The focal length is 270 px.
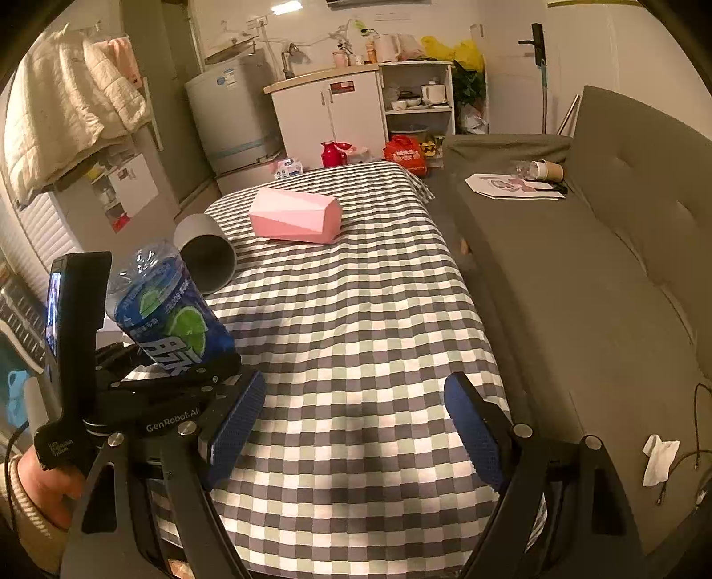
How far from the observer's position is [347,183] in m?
0.429

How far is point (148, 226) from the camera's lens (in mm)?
1098

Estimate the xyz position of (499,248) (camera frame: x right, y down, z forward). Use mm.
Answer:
(337, -118, 576)

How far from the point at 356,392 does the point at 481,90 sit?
2.206 m

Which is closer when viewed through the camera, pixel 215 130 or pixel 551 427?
pixel 551 427

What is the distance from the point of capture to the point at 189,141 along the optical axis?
4.647ft

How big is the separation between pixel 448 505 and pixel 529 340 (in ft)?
1.386

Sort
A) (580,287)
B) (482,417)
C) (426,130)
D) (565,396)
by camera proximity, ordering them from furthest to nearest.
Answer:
1. (426,130)
2. (580,287)
3. (565,396)
4. (482,417)

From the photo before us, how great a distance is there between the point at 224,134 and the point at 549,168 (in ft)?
6.166

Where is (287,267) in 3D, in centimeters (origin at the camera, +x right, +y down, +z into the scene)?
(-7.3, -3.3, 28.6)

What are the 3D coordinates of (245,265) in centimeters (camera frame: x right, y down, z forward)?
(-13.0, -3.9, 30.5)

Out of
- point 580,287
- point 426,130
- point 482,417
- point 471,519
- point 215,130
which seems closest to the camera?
point 482,417

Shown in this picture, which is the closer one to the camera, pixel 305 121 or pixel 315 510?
pixel 315 510

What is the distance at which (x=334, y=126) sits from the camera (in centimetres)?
156.0

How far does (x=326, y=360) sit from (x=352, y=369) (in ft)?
0.069

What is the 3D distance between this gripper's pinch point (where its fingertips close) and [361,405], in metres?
0.050

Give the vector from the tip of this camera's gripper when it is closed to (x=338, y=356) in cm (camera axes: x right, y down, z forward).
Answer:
(-1.4, 0.5, 6.8)

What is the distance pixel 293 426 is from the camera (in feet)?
0.536

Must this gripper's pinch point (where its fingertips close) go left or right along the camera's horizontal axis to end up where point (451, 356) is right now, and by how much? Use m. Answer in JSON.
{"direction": "right", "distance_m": 0.064}

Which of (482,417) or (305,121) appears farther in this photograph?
(305,121)

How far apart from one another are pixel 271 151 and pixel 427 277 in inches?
72.55

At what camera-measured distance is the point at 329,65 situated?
150.8 centimetres

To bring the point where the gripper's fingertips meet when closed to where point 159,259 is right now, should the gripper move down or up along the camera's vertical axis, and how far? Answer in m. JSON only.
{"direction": "up", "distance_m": 0.061}

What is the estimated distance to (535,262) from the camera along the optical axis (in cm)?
51.8

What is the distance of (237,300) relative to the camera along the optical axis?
26.4 centimetres

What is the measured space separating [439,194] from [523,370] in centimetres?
125.0

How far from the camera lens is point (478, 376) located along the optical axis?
0.163 metres
